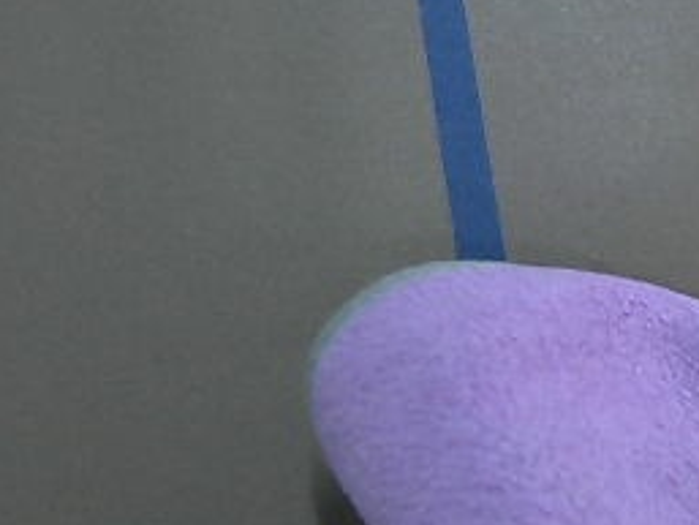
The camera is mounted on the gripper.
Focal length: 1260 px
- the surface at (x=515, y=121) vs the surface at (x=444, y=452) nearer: the surface at (x=444, y=452)
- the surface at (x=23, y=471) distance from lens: 0.262 metres
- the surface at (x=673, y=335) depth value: 0.231 metres
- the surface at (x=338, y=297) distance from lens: 0.262 metres
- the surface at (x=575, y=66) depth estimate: 0.267 metres
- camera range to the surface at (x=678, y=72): 0.264 metres
